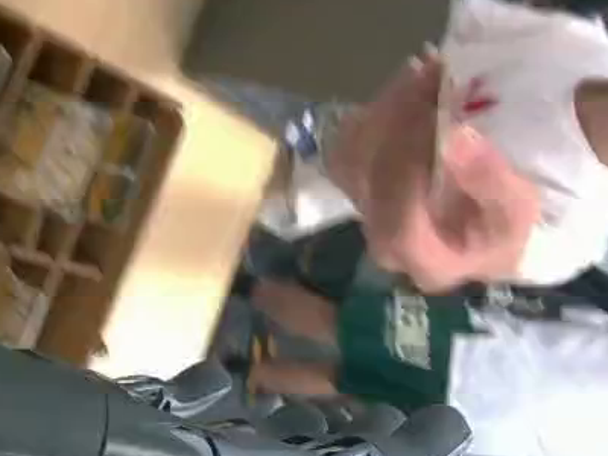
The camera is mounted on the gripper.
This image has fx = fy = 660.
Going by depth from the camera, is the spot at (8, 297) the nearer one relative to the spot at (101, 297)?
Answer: yep
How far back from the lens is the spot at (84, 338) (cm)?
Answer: Estimated at 34.4 cm.
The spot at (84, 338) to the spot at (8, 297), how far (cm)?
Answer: Looks like 5.4 cm.
